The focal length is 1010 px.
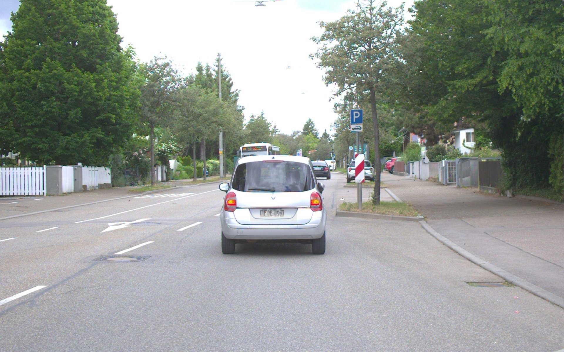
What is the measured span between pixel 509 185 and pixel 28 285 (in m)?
22.6

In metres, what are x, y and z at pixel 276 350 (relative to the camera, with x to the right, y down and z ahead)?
(-0.03, 1.43, 8.12)

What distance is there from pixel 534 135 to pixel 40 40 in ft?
95.2

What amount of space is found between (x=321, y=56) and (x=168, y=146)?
150 feet

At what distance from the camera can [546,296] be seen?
1114cm

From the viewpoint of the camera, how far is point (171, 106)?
5438 cm

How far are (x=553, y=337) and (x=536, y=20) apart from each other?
64.0 ft

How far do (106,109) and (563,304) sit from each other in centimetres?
4047

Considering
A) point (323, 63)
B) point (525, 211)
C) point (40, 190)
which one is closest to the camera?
point (525, 211)

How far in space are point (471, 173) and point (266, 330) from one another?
35.3 meters

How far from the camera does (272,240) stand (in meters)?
14.9

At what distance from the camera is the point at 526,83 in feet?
77.0

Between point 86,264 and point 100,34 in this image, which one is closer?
point 86,264

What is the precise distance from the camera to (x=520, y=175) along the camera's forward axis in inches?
1228

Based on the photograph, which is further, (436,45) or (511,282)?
(436,45)

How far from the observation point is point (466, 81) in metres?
25.7

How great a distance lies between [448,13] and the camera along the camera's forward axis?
27.5m

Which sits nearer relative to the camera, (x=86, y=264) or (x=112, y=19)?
(x=86, y=264)

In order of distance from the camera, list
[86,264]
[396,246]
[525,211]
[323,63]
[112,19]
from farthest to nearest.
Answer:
[112,19] > [323,63] > [525,211] > [396,246] > [86,264]

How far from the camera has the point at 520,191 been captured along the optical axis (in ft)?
103

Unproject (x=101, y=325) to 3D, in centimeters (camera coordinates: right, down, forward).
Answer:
(-168, 143, 945)

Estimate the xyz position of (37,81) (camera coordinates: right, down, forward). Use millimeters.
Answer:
(-11181, -4139, 46301)

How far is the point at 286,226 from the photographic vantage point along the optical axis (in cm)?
1493
